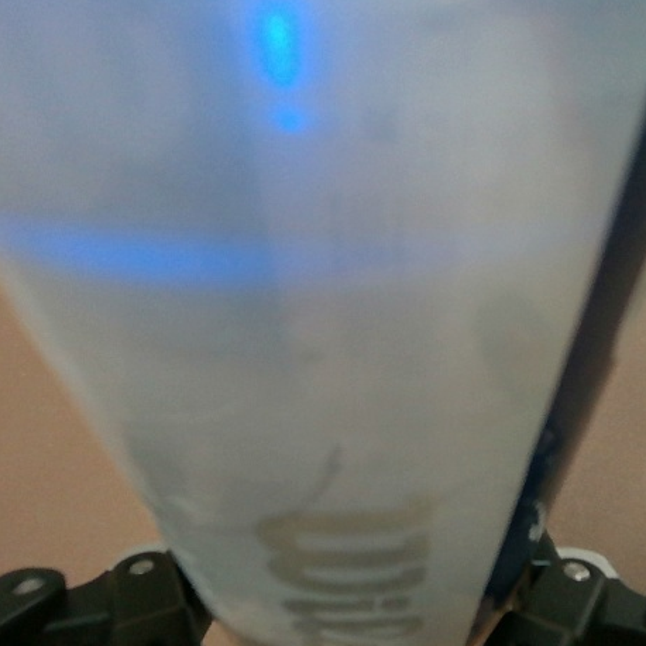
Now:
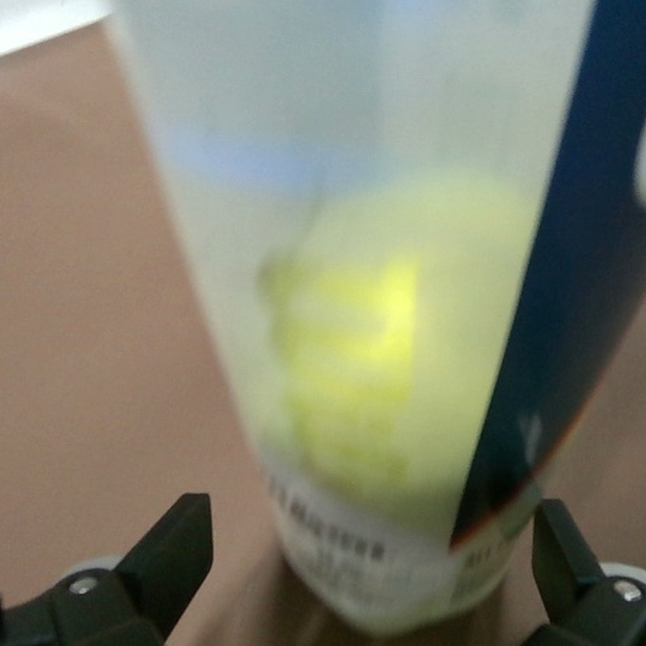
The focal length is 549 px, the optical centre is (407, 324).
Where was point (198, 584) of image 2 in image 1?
on the gripper
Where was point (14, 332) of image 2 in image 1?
out of view
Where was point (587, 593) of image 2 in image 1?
on the gripper
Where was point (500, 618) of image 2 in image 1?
out of view
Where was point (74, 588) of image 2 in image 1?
on the gripper
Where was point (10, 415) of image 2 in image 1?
out of view
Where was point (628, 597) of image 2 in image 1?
on the gripper
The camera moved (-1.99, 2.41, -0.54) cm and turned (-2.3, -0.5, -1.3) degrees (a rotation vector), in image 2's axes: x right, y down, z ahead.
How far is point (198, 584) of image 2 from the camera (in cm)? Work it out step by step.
In image 1: it moves with the camera, so can't triangulate
Estimated depth ≈ 14.3 cm
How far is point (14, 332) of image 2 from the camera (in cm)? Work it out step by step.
In image 1: out of view, so can't triangulate
Estimated depth ≈ 24.6 cm
